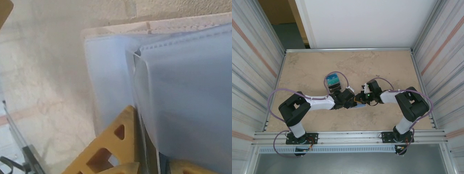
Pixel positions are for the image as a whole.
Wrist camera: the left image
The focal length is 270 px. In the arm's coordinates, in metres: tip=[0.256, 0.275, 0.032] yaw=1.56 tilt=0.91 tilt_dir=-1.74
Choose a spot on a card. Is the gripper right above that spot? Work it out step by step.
Card: pixel (141, 89)
Where the gripper would land: (158, 170)
Offset right in the picture ≈ -0.017 m
Offset up in the picture ≈ 0.023 m
Picture right, in the arm's axes = (cos(yaw), sin(yaw)) = (cos(1.56), sin(1.56)) = (0.011, 1.000)
Picture up, in the arm's axes = (-sin(yaw), cos(yaw)) = (-1.000, 0.011)
Move = offset right · picture right + offset up · picture up = -0.017 · (0.011, 1.000) + 0.023 · (-1.000, 0.011) = (-0.023, -0.017) m
New position = tip + move = (0.256, 0.275) + (-0.023, -0.017) = (0.233, 0.258) m
Distance to move = √((-0.023)² + (-0.017)²) = 0.029 m
Lined up (within 0.02 m)? 0.029 ≥ 0.02, so no
